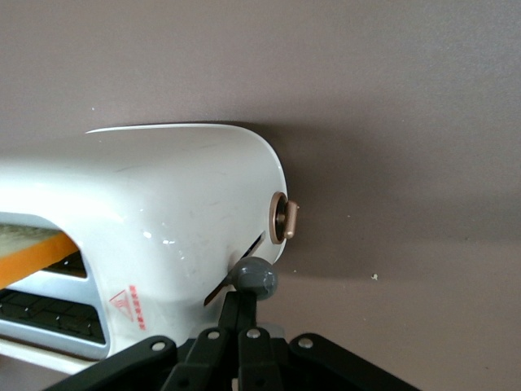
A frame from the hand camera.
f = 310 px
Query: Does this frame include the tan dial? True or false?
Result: true
